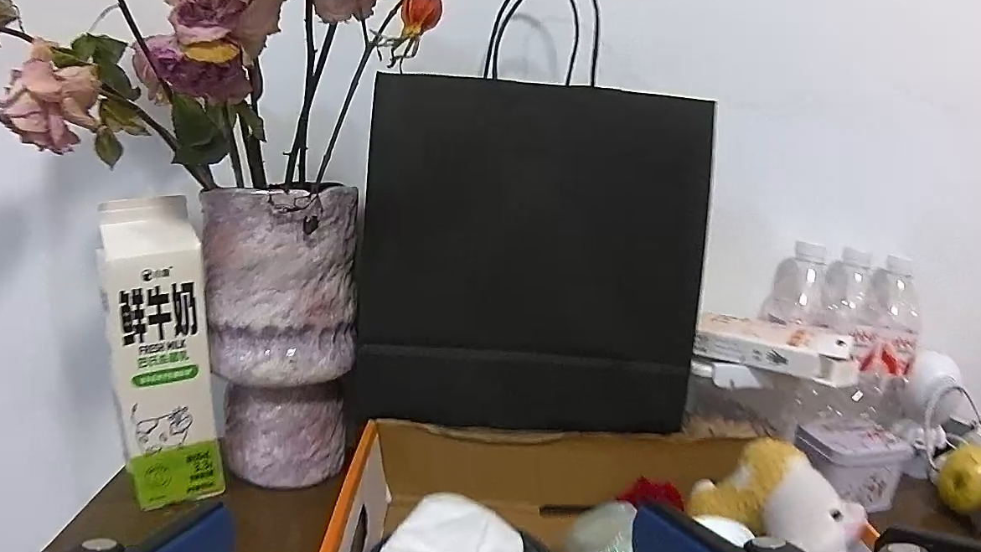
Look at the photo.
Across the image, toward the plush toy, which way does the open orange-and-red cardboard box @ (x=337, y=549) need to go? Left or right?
Right
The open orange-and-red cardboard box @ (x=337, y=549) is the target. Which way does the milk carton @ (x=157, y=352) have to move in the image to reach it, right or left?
Right
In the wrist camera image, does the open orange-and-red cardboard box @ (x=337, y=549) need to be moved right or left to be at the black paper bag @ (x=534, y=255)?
Right
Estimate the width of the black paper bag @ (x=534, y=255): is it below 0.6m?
Yes
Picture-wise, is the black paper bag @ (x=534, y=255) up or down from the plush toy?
Up
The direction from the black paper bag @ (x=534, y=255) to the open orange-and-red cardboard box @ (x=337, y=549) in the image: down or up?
Down
